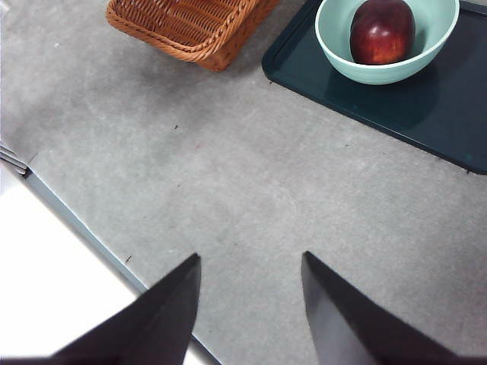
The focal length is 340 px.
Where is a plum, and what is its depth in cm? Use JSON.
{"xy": [382, 31], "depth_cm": 30.2}
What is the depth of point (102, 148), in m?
0.425
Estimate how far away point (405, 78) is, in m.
0.339
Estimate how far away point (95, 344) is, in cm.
7.0
